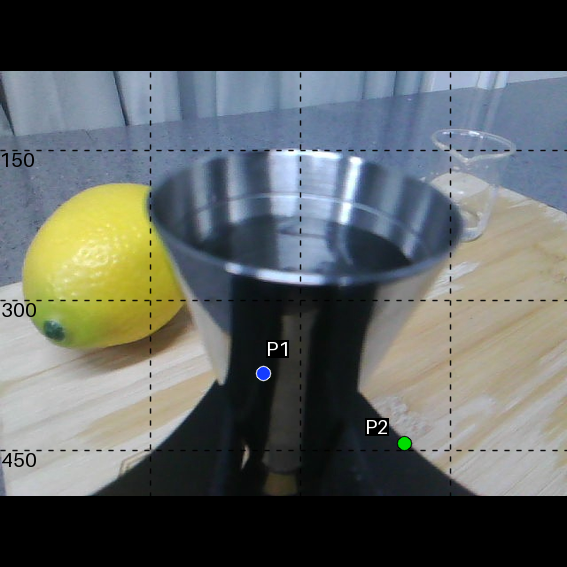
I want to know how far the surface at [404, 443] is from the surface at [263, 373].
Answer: 1 inch
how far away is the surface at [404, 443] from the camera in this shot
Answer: 3 inches
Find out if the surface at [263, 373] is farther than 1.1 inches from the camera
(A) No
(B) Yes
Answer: B
